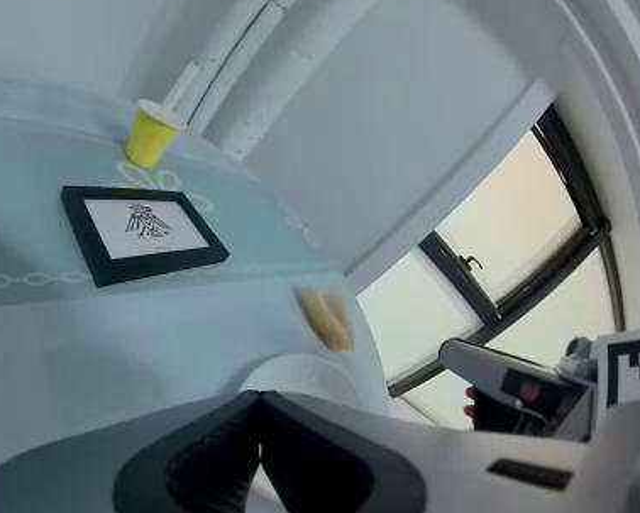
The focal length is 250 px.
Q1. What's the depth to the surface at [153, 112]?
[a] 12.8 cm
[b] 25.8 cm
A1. b

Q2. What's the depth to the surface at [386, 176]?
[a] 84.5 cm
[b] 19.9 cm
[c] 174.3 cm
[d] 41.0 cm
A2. a

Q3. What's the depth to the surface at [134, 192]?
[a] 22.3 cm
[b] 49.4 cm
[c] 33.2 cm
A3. a

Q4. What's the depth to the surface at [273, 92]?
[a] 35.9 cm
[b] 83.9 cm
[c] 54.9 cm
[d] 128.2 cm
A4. c

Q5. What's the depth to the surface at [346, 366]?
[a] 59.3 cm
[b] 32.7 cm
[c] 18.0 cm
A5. b

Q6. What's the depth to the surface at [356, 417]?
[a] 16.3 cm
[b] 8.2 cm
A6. b

